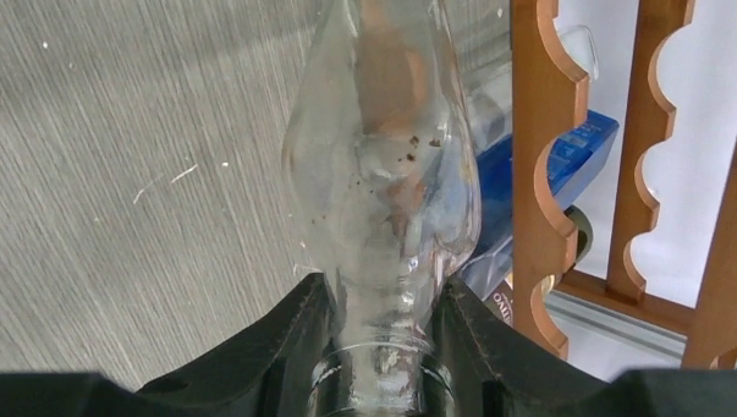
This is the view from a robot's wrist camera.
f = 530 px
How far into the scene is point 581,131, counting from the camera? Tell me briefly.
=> Maybe 49.3 cm.
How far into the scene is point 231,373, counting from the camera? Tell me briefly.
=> Maybe 7.9 cm.
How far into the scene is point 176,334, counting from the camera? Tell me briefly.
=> Maybe 30.4 cm.
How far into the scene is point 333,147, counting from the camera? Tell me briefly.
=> Maybe 13.0 cm.
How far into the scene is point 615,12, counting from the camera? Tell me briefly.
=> Maybe 52.2 cm.
